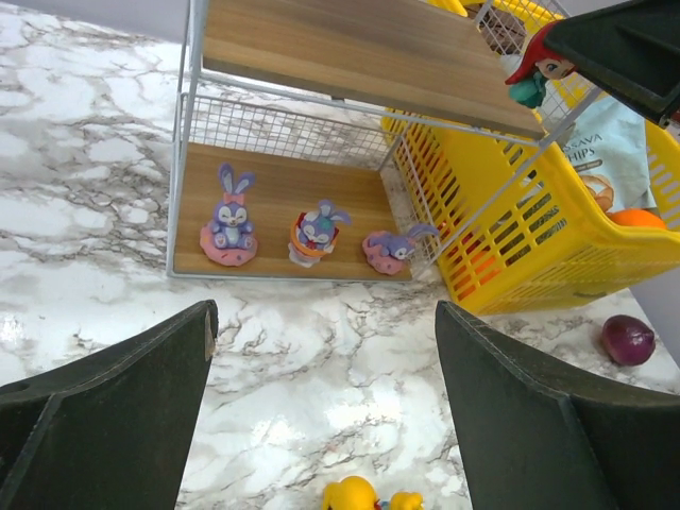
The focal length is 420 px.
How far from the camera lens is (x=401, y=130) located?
658mm

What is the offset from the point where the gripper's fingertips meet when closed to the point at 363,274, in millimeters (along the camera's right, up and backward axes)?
(33, 1, -369)

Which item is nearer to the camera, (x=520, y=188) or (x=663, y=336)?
(x=520, y=188)

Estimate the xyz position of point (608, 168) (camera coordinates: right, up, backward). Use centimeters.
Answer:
(35.1, 12.1, -54.4)

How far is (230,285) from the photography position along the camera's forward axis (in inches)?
17.83

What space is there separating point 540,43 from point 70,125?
500 millimetres

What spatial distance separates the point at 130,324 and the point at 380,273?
0.288m

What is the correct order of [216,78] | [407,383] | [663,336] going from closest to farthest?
[216,78]
[407,383]
[663,336]

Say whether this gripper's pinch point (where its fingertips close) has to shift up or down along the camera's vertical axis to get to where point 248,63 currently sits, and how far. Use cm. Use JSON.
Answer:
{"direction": "up", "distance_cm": 14.4}

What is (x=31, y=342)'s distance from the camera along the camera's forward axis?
352 millimetres

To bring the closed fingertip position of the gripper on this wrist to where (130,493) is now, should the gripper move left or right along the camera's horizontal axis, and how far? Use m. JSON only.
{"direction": "left", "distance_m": 0.041}

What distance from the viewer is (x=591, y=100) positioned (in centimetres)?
33.3

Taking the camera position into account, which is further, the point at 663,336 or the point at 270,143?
the point at 663,336

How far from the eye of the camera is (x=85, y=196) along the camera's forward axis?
0.445 m

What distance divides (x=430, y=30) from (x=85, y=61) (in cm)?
45.6

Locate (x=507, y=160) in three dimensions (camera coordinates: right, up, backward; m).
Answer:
(0.179, 0.108, -0.450)

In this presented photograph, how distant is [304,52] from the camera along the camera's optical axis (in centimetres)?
29.3

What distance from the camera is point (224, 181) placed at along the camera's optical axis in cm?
42.7

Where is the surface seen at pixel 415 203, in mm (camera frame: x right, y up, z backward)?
(110, 85, -626)

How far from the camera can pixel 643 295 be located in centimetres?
75.6

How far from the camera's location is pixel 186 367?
0.123 m

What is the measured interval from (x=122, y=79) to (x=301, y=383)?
46.8 centimetres

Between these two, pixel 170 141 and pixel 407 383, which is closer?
pixel 407 383

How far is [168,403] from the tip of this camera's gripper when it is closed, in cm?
5.9

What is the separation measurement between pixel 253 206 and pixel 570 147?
424 mm

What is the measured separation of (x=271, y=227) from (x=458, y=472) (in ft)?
1.120

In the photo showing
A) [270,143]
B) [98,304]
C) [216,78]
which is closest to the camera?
[216,78]
